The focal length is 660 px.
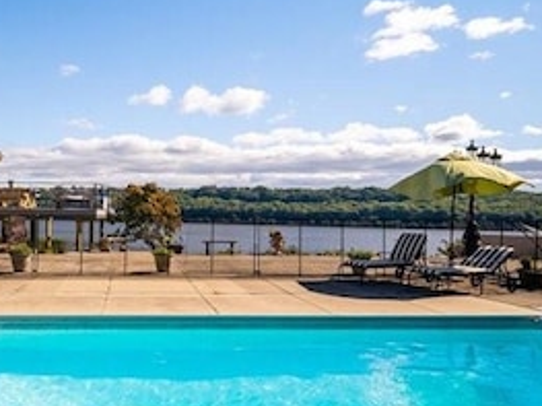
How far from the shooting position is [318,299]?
12610mm

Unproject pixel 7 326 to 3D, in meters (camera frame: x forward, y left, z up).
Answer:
(9.75, 4.11, -1.93)

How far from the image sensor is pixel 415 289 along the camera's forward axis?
14545 mm

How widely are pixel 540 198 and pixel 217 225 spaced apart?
23410 mm

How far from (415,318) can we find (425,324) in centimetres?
18

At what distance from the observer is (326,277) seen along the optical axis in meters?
16.6

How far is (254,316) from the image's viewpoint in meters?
10.6

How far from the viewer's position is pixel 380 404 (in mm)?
8103

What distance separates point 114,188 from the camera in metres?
27.8

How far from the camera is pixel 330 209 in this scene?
5003 cm

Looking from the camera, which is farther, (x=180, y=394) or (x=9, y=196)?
(x=9, y=196)

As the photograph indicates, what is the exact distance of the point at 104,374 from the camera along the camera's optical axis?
8653 millimetres

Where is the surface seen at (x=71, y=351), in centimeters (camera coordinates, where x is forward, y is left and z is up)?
(936, 295, -219)

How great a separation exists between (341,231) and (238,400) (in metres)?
10.9

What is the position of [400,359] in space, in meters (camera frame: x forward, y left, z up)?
(9.93, -1.80, -2.26)

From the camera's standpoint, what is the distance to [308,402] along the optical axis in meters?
8.01

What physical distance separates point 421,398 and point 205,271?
910 centimetres

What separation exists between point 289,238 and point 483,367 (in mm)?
14966

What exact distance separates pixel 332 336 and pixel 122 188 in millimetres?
22180
